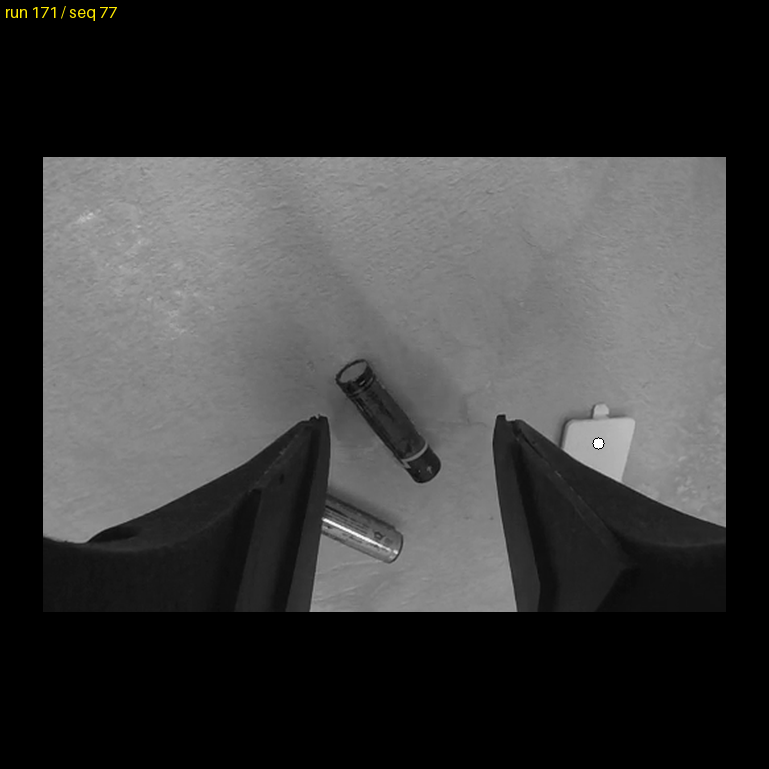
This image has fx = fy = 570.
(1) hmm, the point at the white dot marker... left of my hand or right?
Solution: right
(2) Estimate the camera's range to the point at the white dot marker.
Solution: 0.186 m
